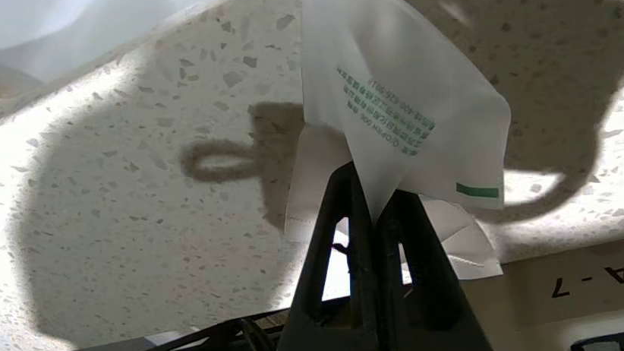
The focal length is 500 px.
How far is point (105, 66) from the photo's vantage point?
13.6 cm

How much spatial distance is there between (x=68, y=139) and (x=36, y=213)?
46mm

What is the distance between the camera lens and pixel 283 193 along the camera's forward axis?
0.536 ft

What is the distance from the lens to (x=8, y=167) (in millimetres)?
167

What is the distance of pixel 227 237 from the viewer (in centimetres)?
18.4

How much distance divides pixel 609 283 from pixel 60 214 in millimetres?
247

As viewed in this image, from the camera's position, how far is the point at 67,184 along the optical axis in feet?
0.560

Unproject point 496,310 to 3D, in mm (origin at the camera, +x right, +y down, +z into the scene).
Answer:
(99, 72, 255)

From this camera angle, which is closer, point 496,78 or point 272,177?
point 496,78

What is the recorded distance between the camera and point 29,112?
15.0cm

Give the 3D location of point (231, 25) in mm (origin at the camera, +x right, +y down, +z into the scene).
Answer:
(-20, -37, 123)

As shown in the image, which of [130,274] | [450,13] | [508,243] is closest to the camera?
[450,13]

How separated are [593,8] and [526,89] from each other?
24mm

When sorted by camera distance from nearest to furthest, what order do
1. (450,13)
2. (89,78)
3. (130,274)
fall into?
(450,13), (89,78), (130,274)

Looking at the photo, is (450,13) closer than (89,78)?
Yes

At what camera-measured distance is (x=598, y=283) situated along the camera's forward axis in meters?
0.235

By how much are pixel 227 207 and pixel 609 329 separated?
0.181 meters

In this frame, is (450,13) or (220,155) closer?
(450,13)

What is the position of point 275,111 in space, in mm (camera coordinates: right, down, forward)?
(-10, -18, 140)

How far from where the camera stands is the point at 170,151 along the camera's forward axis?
0.155m

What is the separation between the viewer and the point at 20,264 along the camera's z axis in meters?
0.209

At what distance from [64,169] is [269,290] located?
9.2 centimetres

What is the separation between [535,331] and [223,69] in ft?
0.648
